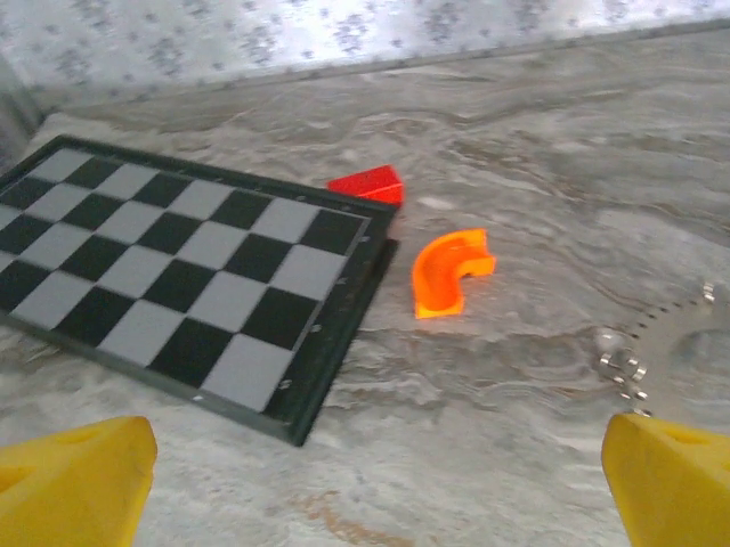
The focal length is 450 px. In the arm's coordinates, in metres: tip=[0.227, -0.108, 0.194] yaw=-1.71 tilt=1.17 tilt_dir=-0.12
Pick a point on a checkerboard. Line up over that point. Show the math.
Checkerboard: at (171, 274)
Going straight down, the gripper lands: below the image
Error right in the image ≈ -0.150 m
Error up in the image ≈ 0.172 m
Image right, in the arm's axes = (cos(yaw), sin(yaw)) = (cos(-1.71), sin(-1.71)) = (-0.139, -0.990)
Image up, in the arm's axes = (-sin(yaw), cos(yaw)) = (0.990, -0.139)
Move = error right · image right + error up · image up = -0.150 · (-0.139, -0.990) + 0.172 · (0.990, -0.139) = (0.191, 0.125) m
New position = tip + move = (0.227, -0.108) + (0.191, 0.125) = (0.418, 0.017) m
Distance to move = √(0.191² + 0.125²) = 0.228 m
Lined up before the move (within 0.02 m)? 0.228 ≥ 0.02, so no
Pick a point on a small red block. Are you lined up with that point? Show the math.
Small red block: at (367, 184)
Going straight down, the gripper lands: below the image
Error right in the image ≈ -0.013 m
Error up in the image ≈ 0.272 m
Image right, in the arm's axes = (cos(yaw), sin(yaw)) = (cos(-1.71), sin(-1.71)) = (-0.139, -0.990)
Image up, in the arm's axes = (-sin(yaw), cos(yaw)) = (0.990, -0.139)
Move = error right · image right + error up · image up = -0.013 · (-0.139, -0.990) + 0.272 · (0.990, -0.139) = (0.271, -0.025) m
New position = tip + move = (0.227, -0.108) + (0.271, -0.025) = (0.498, -0.133) m
Distance to move = √(0.271² + (-0.025)²) = 0.272 m
Lined up (within 0.02 m)? 0.272 ≥ 0.02, so no
